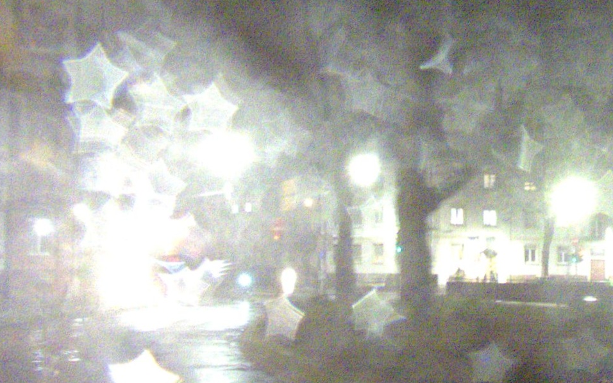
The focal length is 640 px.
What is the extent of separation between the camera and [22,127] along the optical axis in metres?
28.5

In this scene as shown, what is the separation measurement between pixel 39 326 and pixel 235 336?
5.81 meters

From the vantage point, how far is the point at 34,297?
28.2m

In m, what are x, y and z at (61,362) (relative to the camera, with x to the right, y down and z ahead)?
(-3.74, 2.61, 10.55)

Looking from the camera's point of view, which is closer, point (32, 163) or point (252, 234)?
point (32, 163)

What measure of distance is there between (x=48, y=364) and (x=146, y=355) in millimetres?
1544

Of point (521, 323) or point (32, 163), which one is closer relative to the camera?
point (521, 323)

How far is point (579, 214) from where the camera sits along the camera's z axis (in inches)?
2045

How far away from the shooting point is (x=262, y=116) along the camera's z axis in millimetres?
16025

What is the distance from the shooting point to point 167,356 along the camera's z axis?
11.5 m

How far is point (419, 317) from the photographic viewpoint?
10603mm

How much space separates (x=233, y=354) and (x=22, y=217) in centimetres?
1921

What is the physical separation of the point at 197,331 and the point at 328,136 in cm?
696

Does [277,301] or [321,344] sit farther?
[277,301]

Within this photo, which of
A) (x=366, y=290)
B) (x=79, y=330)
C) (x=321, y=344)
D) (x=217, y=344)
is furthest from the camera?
(x=366, y=290)

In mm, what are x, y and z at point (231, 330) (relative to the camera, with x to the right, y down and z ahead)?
(-1867, 3432, 16547)

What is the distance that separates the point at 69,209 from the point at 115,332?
52.8 feet

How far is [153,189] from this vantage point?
246 ft

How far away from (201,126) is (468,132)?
20.2 feet

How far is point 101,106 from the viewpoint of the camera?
103 ft

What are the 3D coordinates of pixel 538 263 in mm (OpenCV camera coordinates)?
(19519, 5871, 51505)

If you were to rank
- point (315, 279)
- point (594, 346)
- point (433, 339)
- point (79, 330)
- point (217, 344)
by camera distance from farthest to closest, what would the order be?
point (315, 279) > point (79, 330) > point (217, 344) > point (433, 339) > point (594, 346)

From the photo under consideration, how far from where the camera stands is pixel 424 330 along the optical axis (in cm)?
872
